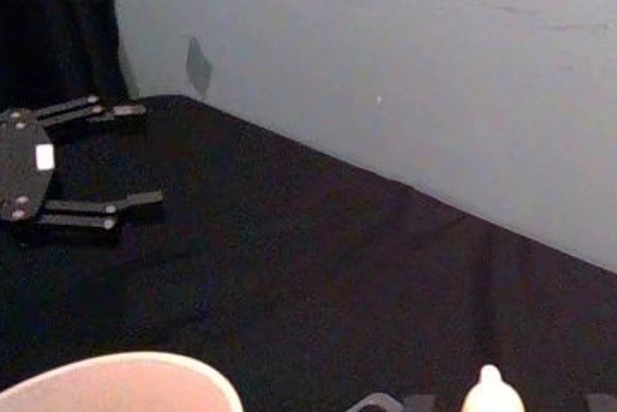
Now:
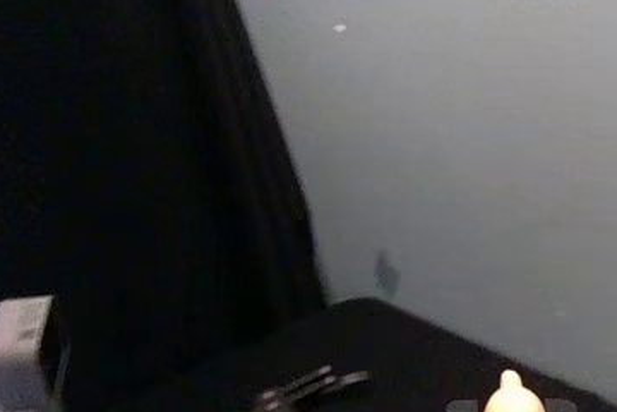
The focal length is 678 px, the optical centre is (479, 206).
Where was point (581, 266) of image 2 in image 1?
[402, 42]
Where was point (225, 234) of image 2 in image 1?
[2, 6]
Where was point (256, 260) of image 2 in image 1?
[43, 42]
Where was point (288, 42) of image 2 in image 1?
out of view
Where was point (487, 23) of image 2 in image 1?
out of view
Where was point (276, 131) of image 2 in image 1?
out of view
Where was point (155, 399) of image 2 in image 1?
out of view
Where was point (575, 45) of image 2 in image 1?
out of view
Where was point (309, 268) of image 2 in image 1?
[111, 61]
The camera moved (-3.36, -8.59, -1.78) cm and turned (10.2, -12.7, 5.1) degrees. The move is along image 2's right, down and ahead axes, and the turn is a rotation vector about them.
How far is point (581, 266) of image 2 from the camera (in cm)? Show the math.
In image 1: (402, 42)
Lens distortion: small
Without the rotation = (402, 42) rotated by (-10.2, 12.7, -5.1) degrees = (545, 167)
Shift in y = 167 - 266 = -99 px
Pixels from centre = 167 - 206 = -39 px
Depth = (focal length · move down - pixels from centre · move ahead) / shift = (678 · (-8.59) - (-39) · (-1.78)) / (-99) = (-5824.02 - 69.42) / (-99) = -5893.44 / (-99) = 59.5 cm
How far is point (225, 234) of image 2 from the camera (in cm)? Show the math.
In image 1: (2, 6)
Lens distortion: too large to triangulate
Depth ≈ 103.3 cm
